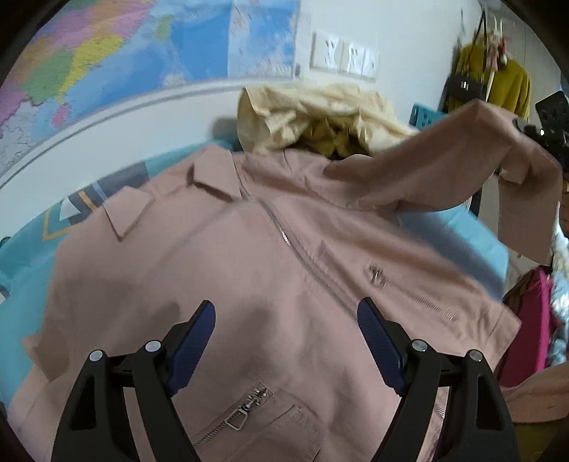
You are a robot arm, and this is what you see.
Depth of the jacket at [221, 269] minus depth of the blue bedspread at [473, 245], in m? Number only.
-0.10

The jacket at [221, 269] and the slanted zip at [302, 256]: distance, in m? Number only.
0.08

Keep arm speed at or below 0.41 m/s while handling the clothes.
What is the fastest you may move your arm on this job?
0.41 m/s

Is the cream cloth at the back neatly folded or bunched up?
It is bunched up.

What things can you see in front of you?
Dusty-pink jacket, cream cloth, blue bedding, map pattern, wall switches, hanging olive garment, black gripper jaws

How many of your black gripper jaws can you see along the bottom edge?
Two black gripper jaws are visible.

